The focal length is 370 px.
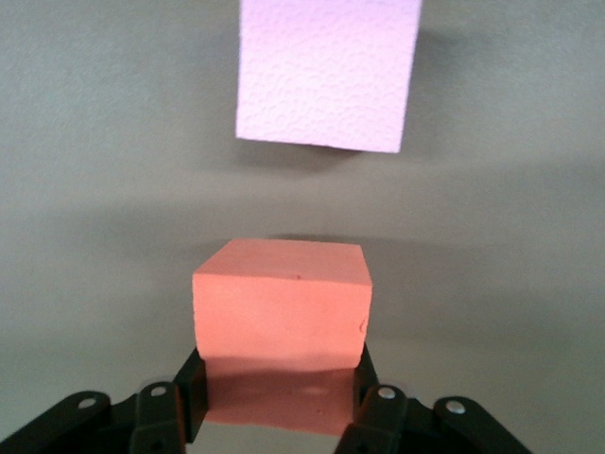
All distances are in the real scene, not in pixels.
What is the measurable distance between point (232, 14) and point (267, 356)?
0.513 feet

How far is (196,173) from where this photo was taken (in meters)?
0.196

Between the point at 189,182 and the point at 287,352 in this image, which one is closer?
the point at 287,352

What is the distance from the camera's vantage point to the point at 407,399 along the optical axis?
0.370ft

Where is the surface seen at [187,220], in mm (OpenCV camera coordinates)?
(-65, -6, 203)

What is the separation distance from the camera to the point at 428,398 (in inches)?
8.90

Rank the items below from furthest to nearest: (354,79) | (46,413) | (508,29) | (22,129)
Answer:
(22,129) > (508,29) > (354,79) > (46,413)

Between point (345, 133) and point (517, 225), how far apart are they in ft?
0.406

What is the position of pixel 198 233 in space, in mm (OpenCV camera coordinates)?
(-60, 1, 205)

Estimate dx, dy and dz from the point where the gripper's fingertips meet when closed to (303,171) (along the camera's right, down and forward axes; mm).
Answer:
(10, -93, 28)

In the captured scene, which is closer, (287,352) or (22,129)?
(287,352)

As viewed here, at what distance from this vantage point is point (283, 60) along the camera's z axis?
123mm

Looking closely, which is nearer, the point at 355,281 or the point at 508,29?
the point at 355,281

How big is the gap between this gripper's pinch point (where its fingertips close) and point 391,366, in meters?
0.087

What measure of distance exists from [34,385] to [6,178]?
5.38 inches

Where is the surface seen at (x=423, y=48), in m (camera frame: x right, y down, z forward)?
(0.056, -0.088, 0.175)

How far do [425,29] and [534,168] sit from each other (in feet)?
0.292

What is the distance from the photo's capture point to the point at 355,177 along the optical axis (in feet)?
0.631

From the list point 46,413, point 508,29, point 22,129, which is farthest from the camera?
point 22,129

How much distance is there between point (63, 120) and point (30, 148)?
0.026 m

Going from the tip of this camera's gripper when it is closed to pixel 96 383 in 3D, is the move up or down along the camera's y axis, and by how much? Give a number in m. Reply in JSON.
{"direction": "down", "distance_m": 0.037}

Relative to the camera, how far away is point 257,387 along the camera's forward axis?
128 mm

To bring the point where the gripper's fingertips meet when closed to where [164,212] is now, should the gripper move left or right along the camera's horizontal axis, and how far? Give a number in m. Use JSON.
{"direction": "left", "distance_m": 0.068}

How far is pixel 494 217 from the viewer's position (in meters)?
0.195

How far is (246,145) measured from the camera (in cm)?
19.1

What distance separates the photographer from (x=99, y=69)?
184 mm

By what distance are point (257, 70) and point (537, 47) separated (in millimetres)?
139
